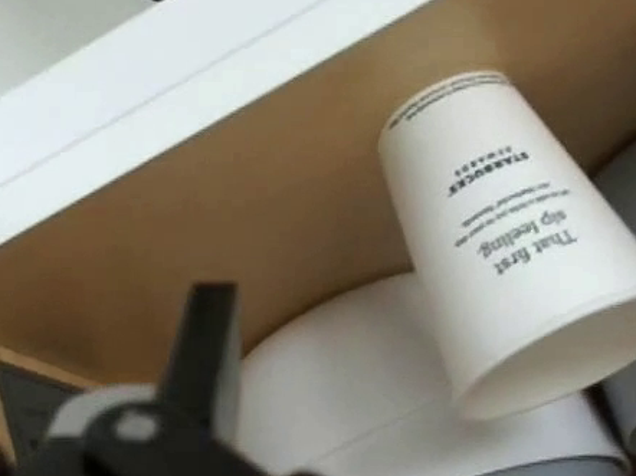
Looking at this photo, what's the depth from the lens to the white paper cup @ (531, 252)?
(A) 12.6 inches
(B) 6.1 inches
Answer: A
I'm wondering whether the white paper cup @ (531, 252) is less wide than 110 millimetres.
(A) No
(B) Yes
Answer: B
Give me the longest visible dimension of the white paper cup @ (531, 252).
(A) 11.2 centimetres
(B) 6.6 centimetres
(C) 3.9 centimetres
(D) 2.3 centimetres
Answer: A
